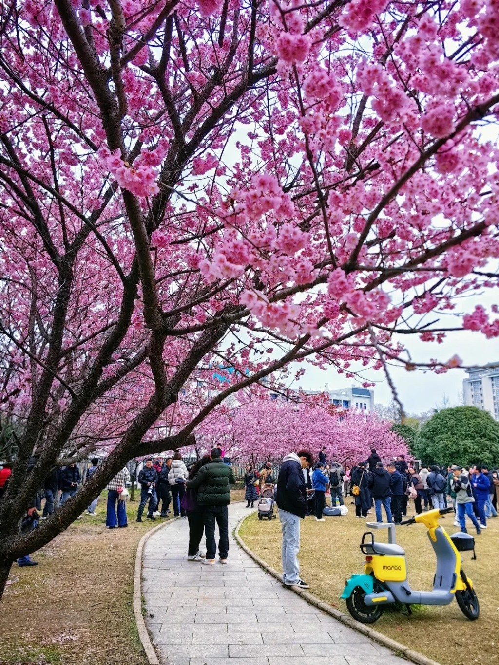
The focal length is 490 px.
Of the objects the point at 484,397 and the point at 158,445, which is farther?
the point at 484,397

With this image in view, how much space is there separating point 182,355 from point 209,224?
4058 mm

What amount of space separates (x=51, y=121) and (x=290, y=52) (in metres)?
4.44

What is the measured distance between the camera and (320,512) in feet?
44.5

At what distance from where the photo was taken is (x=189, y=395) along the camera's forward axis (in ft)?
39.0

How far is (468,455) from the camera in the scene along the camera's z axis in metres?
28.8

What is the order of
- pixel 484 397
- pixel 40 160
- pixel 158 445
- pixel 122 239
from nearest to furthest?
pixel 158 445
pixel 40 160
pixel 122 239
pixel 484 397

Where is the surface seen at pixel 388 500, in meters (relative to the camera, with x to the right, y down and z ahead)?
(3.24, 3.91, 11.47)

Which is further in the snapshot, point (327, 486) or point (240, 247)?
point (327, 486)

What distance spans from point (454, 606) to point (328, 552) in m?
3.20

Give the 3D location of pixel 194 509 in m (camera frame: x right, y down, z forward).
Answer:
(-0.83, 2.66, 7.41)

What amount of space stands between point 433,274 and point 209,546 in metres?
5.61

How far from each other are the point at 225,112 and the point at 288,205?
5.48ft

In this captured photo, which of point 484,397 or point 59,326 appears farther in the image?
point 484,397

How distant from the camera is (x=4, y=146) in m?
4.89

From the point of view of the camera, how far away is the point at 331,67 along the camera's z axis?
458 centimetres

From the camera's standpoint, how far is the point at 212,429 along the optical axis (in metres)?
23.5

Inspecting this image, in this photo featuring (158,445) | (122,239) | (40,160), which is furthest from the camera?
(122,239)

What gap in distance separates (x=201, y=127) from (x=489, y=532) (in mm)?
11125

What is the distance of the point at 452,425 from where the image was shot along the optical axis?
29.9 metres

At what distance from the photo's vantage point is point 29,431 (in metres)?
4.96

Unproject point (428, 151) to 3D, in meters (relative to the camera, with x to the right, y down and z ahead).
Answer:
(0.77, -0.78, 2.12)

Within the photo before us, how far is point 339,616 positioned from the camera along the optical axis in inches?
191
